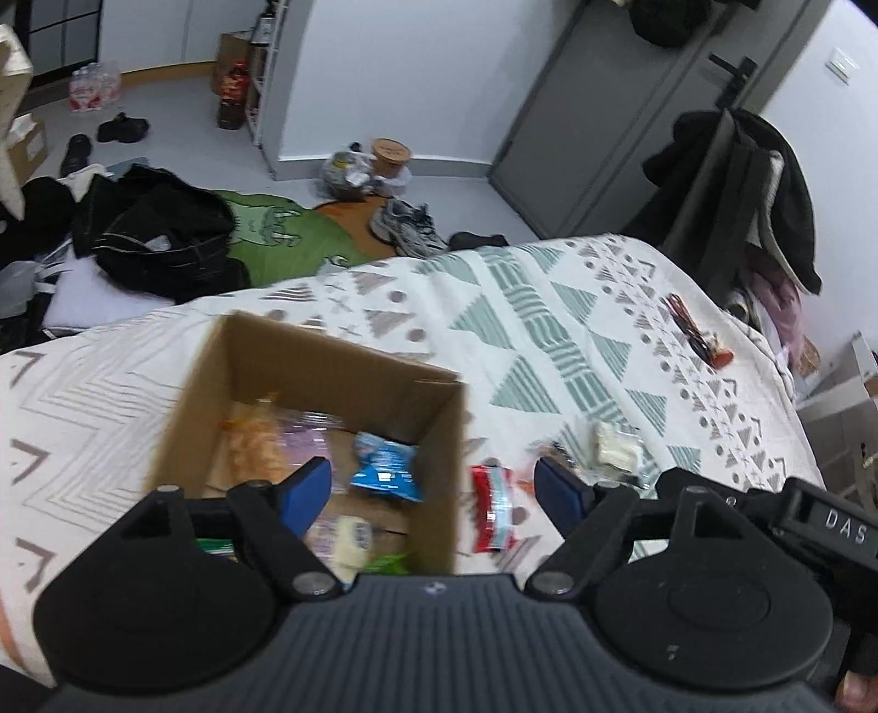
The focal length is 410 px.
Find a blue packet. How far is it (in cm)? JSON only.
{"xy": [387, 467], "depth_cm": 25.5}
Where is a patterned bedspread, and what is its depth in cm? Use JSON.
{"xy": [549, 329], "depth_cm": 42.8}
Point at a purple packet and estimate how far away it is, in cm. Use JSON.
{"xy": [302, 439], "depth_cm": 24.8}
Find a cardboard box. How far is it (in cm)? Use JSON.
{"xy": [341, 351], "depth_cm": 22.5}
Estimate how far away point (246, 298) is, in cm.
31.3
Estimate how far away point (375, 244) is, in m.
1.065
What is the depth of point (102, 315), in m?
0.546
